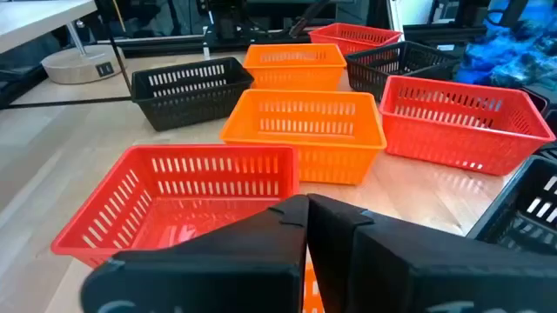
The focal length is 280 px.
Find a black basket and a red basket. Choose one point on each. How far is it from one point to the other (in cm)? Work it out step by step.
Black basket: at (186, 95), depth ≈ 35.9 cm
Red basket: at (439, 111), depth ≈ 36.1 cm
Gap in the image plane ≈ 32.6 cm
Depth gap = 36.1 - 35.9 = 0.2 cm
Total distance = sqrt(gap in the image plane^2 + depth gap^2) = sqrt(32.6^2 + 0.2^2) = 32.6 cm
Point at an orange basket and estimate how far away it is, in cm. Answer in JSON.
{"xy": [319, 121], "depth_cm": 35.9}
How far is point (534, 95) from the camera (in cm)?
31.0
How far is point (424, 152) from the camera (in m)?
0.316
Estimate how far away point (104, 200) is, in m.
0.220
